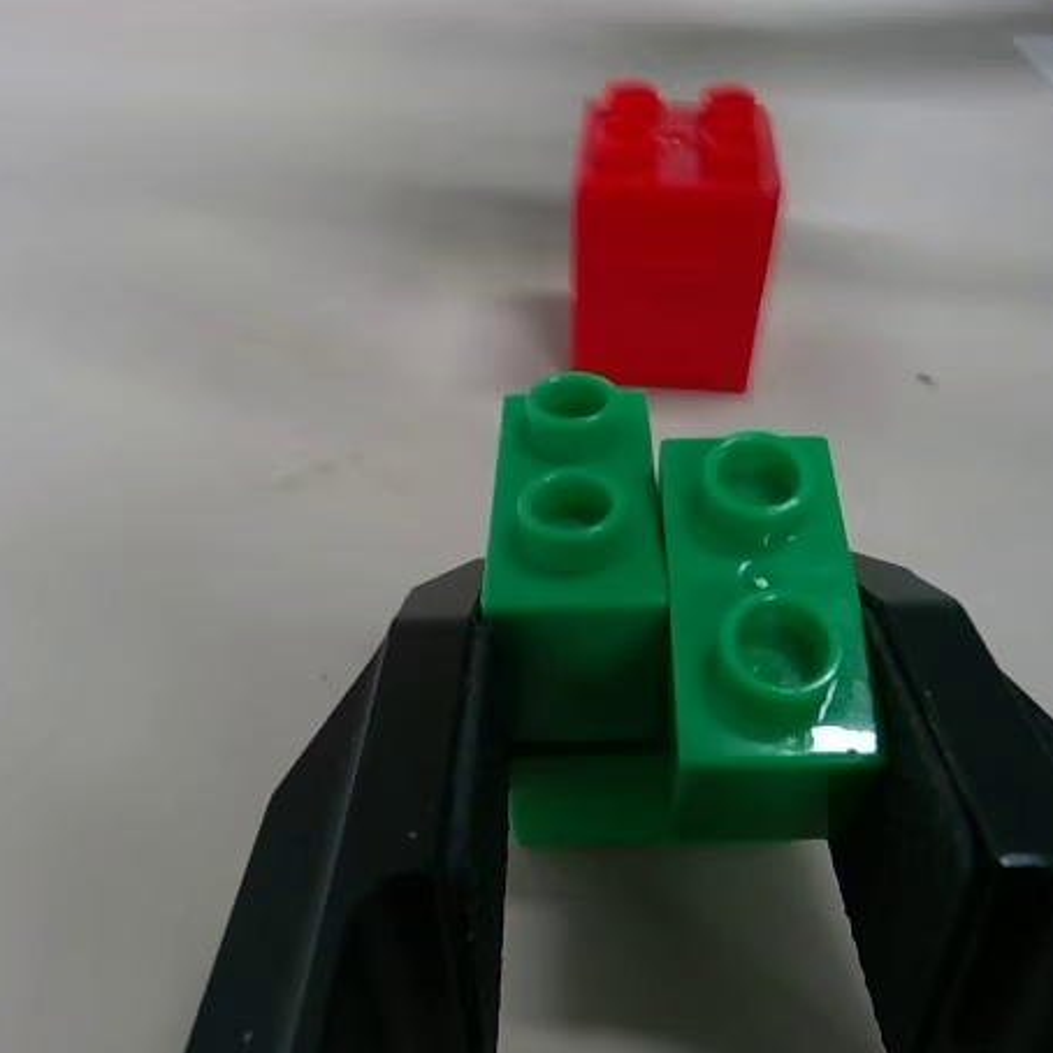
Prompt: I'm about to grab the red cube at (671, 235). How wide is it, in metres?
Response: about 0.032 metres

Prompt: Estimate the physical length of the red cube at (671, 235) from the picture. Use metres.
Response: about 0.048 metres

Prompt: how far is the red cube at (671, 235) from the green cube at (683, 606) in real life
Use metres.
Response: about 0.087 metres

